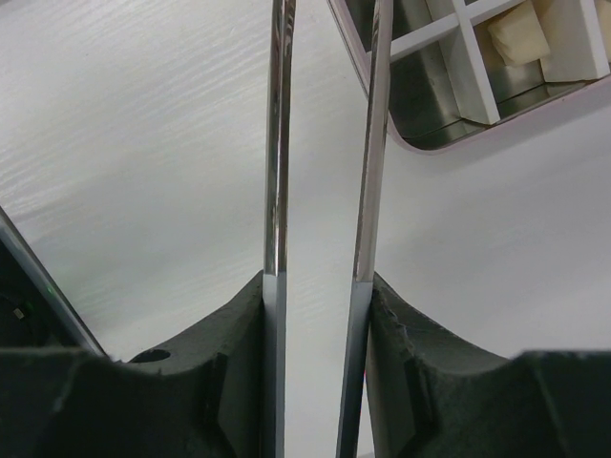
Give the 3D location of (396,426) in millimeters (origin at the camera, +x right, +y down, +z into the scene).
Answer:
(17, 36, 74)

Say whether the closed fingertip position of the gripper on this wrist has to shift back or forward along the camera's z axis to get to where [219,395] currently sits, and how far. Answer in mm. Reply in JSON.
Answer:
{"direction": "back", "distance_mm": 85}

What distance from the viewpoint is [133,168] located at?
0.251m

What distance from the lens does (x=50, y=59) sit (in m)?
0.233

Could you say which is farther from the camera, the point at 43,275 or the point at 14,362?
the point at 43,275

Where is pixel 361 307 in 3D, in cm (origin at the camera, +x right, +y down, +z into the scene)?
(1.6, 2.3, 11.8)

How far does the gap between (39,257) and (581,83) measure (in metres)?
0.324

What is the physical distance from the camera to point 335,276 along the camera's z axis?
10.46 inches

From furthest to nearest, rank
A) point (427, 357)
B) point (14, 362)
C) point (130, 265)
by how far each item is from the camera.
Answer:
point (130, 265) → point (427, 357) → point (14, 362)

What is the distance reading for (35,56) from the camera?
0.233 m

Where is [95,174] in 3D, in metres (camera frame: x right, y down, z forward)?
(-0.127, -0.033, 0.254)

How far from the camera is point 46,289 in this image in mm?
283

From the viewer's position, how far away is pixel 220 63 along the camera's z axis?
227 mm

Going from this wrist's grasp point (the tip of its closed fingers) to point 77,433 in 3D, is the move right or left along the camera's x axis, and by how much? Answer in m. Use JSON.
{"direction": "left", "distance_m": 0.023}

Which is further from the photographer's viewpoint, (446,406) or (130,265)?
(130,265)

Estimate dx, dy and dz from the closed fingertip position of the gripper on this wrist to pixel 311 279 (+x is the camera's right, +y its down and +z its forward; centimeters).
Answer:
(0.0, 1.5, 11.8)

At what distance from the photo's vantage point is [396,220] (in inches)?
9.84

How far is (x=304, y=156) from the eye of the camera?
241 millimetres

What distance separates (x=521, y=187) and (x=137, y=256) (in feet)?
0.793

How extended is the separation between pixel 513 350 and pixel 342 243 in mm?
141

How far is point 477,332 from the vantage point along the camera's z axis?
27.3 centimetres

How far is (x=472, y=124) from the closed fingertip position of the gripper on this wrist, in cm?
11.5

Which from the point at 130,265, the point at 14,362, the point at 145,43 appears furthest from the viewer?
the point at 130,265

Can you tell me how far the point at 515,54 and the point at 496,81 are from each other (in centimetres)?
2.5

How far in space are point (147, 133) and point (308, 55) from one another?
0.103 meters

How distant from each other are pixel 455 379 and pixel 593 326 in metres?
0.288

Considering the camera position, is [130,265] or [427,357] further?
[130,265]
